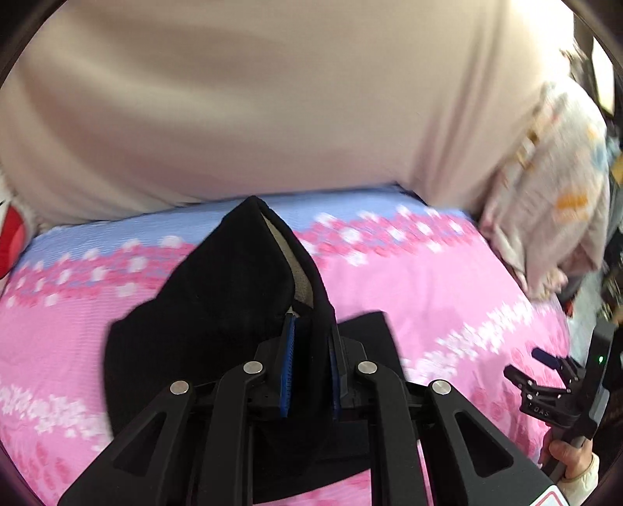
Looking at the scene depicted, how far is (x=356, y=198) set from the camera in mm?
551

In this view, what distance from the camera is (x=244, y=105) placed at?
274 mm

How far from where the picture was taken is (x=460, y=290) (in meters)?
0.402

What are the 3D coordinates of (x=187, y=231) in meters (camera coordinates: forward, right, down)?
(0.421, -0.241, -0.057)

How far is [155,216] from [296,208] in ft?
1.025

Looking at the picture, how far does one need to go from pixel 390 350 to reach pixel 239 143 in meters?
0.365

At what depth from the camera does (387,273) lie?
0.410m

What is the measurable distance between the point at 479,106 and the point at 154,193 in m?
0.699

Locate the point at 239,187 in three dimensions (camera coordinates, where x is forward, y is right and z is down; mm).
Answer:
(422, -137, -137)

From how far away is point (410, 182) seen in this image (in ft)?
1.755

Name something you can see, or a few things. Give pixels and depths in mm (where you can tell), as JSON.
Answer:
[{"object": "black pants", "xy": [218, 311]}, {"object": "pink rose-print bed sheet", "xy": [448, 288], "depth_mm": 403}]

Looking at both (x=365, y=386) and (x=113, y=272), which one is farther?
(x=113, y=272)

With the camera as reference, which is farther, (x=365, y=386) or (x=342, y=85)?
(x=342, y=85)

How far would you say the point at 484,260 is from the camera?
0.487 metres

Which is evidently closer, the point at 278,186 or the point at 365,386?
the point at 365,386

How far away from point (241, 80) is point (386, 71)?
223 millimetres

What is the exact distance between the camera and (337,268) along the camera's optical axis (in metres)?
0.404

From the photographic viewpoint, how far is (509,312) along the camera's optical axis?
376 millimetres
